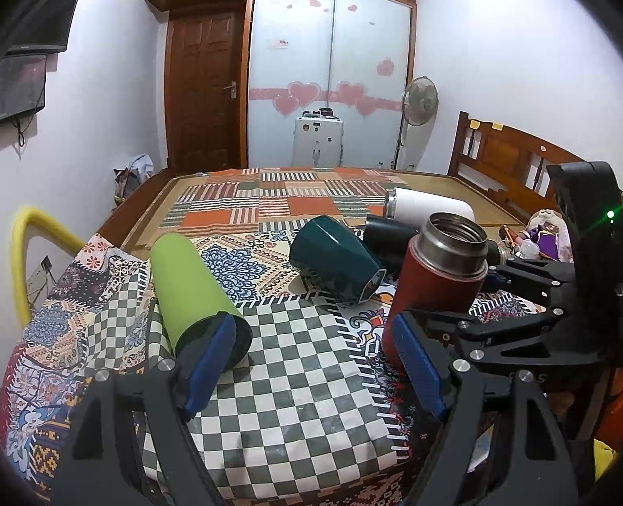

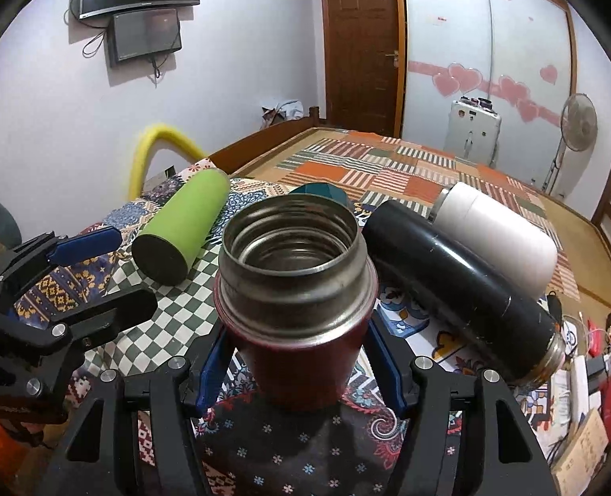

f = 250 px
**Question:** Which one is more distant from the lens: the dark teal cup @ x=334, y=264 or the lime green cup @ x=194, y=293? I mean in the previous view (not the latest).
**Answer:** The dark teal cup

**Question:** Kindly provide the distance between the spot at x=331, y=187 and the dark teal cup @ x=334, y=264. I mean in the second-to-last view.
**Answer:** Roughly 92.2 cm

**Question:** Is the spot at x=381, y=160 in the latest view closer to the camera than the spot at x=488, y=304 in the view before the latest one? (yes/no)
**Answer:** No

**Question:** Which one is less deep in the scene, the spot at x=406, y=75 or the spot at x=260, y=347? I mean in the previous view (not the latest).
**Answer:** The spot at x=260, y=347

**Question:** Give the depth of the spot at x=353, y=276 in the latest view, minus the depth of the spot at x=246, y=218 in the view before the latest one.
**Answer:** -74.3 cm

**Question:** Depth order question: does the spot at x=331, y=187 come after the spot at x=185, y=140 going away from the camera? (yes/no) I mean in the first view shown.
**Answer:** No

